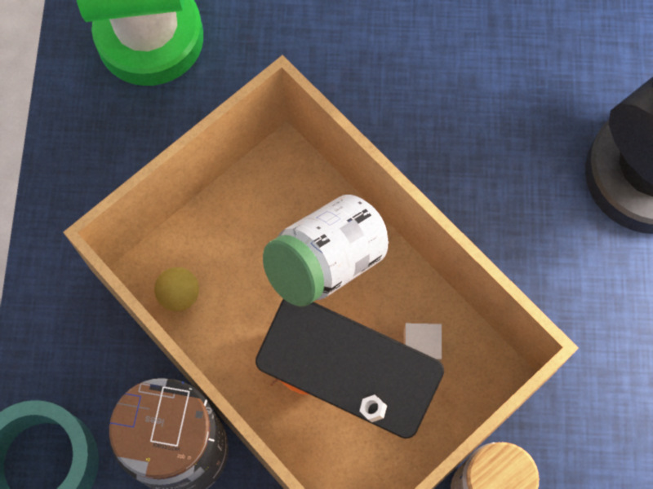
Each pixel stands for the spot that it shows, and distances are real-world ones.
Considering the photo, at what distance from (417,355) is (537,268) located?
194mm

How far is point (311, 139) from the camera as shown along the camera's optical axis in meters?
1.09

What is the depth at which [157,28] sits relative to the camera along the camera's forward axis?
3.530 ft

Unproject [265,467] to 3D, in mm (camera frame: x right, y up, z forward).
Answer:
(-56, -206, 994)

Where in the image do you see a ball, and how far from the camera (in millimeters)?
(176, 288), 1016 millimeters

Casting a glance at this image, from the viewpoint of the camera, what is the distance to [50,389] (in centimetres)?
103.2

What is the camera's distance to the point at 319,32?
115.1cm

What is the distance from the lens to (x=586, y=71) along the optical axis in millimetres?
1134

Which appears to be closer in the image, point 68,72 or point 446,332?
point 446,332

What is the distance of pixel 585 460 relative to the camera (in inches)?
39.64

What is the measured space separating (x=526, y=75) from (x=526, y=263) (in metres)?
0.21

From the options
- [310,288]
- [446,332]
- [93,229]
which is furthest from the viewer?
[446,332]

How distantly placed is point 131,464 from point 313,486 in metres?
0.20

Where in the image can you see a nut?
(366, 405)

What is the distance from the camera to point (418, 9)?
1.16 m

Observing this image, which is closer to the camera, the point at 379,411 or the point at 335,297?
the point at 379,411

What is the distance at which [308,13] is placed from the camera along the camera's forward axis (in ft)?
3.80

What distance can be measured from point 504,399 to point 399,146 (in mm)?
280

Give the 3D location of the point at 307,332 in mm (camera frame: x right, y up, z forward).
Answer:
(-17, -78, 949)
